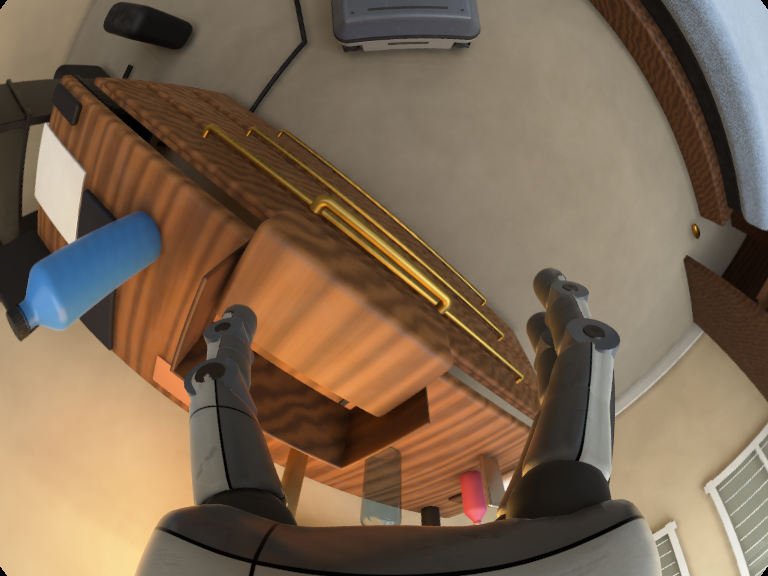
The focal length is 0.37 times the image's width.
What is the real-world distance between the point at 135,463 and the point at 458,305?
114.3 cm

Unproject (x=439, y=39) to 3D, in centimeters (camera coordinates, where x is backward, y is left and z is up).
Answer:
(-68.2, -18.4, 82.2)

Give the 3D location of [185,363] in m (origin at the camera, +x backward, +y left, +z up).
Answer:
(-0.309, 0.265, -0.101)

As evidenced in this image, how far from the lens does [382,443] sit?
336 millimetres

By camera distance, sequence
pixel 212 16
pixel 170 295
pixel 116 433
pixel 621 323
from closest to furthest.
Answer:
1. pixel 170 295
2. pixel 116 433
3. pixel 212 16
4. pixel 621 323

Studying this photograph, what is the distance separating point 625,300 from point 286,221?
1.858m

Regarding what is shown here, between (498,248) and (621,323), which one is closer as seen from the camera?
(498,248)

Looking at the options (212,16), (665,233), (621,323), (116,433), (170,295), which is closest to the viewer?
(170,295)

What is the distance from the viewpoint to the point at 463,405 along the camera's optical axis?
1.779ft

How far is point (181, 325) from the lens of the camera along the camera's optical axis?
1.560ft

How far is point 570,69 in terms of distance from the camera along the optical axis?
2.555 feet

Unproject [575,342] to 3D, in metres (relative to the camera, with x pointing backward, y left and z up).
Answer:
(-0.064, -0.051, -0.015)

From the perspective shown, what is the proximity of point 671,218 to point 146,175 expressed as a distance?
219.4 cm

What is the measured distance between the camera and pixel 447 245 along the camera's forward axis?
1196 millimetres

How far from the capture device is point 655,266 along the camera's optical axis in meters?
1.172

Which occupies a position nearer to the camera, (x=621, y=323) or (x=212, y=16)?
(x=212, y=16)

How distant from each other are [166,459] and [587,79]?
214.2 cm

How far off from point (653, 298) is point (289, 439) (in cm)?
210.5

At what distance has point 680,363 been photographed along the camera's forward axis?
1.364 m

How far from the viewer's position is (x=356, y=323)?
11.29 inches

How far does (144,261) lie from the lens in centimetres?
35.4

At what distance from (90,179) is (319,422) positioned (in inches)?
25.85

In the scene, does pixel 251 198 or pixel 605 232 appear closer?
pixel 251 198
